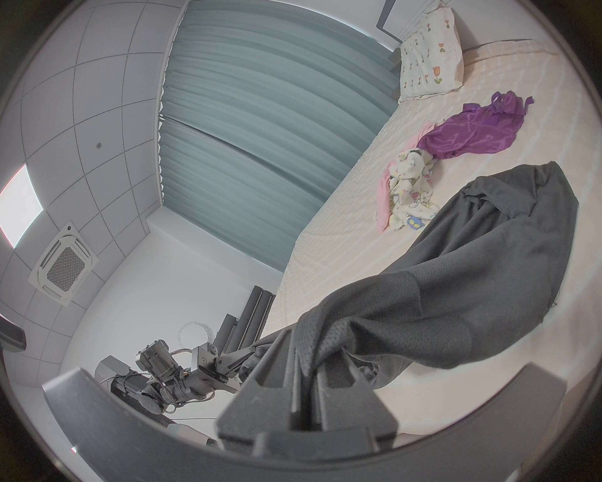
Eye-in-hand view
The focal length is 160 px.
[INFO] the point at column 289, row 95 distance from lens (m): 1.18
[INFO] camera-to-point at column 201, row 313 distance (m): 2.22
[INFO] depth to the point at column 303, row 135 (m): 1.42
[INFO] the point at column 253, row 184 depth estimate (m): 1.93
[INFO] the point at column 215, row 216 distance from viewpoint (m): 2.46
